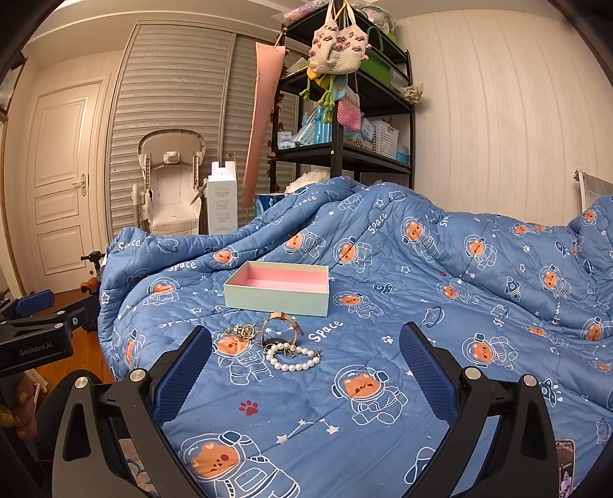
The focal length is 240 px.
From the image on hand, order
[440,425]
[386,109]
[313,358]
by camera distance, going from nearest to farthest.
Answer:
[440,425] → [313,358] → [386,109]

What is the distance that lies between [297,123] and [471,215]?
194.4 centimetres

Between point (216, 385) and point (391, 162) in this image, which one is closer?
point (216, 385)

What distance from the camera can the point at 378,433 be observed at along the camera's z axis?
18.4 centimetres

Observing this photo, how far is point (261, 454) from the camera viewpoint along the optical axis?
15.6 cm

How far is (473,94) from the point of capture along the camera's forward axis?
35.07 inches

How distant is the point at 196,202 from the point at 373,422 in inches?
59.32

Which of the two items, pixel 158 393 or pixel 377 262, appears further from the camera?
pixel 377 262

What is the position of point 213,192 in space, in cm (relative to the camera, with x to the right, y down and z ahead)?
(-33.9, -24.0, 78.8)

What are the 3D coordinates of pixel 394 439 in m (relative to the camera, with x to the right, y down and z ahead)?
(0.090, 0.184, 0.173)

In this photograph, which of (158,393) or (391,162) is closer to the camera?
(158,393)

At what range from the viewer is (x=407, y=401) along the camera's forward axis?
227mm

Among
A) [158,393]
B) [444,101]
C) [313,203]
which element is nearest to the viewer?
[158,393]

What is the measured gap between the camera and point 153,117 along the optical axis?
1135 millimetres

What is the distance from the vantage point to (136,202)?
44.87 inches

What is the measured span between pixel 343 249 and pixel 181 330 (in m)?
0.432

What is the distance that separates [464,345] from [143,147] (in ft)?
5.777

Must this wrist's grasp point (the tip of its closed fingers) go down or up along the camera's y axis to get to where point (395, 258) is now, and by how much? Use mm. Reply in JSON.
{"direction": "up", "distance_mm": 35}

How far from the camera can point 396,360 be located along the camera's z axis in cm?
30.4

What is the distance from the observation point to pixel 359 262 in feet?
1.959

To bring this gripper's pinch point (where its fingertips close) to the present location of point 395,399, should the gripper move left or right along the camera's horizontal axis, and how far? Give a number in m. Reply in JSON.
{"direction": "right", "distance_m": 0.107}

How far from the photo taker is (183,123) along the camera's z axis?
1.302 m

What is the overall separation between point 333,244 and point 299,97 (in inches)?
79.84

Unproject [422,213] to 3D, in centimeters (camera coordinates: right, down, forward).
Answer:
(32.9, -12.5, 59.7)

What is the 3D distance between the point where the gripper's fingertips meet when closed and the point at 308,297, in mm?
284

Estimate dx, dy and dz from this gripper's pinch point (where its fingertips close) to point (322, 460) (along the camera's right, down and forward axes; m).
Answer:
(0.013, 0.147, 0.025)

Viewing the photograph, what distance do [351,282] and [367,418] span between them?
390mm
